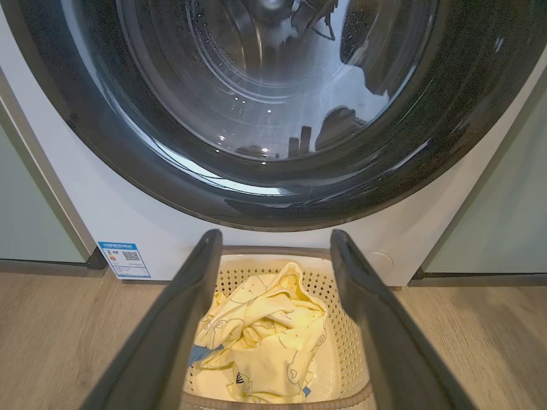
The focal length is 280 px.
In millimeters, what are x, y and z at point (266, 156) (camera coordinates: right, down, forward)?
(-8, -59, 345)

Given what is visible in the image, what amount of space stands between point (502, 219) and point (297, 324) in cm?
35.7

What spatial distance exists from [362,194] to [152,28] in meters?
0.287

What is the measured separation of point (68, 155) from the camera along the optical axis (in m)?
0.353

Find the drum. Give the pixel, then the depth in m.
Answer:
(255, 85), 0.306 m

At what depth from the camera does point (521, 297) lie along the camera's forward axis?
59.5 cm

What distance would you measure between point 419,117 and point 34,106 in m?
0.424

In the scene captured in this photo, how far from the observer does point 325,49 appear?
0.279 metres

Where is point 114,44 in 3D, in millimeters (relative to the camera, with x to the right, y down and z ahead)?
(-153, -154, 260)

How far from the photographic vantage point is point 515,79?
0.235 m

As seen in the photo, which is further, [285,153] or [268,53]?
[285,153]

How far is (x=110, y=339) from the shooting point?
511mm

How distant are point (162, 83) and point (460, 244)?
51.1cm

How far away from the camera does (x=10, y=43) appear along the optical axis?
26.1 centimetres

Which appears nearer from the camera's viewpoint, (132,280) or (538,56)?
(538,56)

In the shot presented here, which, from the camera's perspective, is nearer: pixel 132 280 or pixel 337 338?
pixel 337 338

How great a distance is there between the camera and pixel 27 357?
486 millimetres

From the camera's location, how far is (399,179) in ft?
1.053
